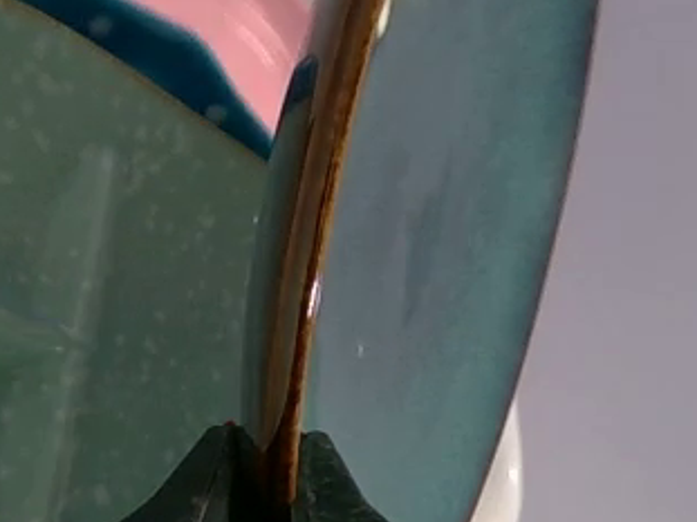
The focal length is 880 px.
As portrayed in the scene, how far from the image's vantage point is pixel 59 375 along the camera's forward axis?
7.65 inches

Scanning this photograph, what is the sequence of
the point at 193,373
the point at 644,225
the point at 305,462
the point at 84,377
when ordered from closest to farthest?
the point at 305,462, the point at 84,377, the point at 193,373, the point at 644,225

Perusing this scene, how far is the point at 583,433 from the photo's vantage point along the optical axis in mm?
531

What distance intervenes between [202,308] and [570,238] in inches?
13.09

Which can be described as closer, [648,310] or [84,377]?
[84,377]

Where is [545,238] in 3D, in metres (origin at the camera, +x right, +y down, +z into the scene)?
(0.060, -0.006, 0.274)

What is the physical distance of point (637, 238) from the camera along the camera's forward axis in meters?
0.503

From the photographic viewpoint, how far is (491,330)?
257 millimetres

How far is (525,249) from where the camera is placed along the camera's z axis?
0.868ft

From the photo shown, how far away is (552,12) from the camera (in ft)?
0.762

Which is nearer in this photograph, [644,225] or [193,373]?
[193,373]

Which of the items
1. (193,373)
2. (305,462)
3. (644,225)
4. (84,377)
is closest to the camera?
(305,462)

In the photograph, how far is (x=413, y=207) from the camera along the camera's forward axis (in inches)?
7.67

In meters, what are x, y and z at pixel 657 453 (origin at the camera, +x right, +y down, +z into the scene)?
(0.182, 0.114, 0.518)

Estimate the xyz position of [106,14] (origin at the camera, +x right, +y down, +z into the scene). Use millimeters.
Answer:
(-65, -66, 239)

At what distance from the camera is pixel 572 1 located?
0.240 m

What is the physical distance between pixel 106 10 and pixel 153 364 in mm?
97

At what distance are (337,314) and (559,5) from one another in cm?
11.2

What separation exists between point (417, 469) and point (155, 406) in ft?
0.231

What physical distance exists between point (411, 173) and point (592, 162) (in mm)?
340

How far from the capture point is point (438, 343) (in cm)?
22.8

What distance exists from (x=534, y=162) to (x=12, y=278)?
0.477 ft
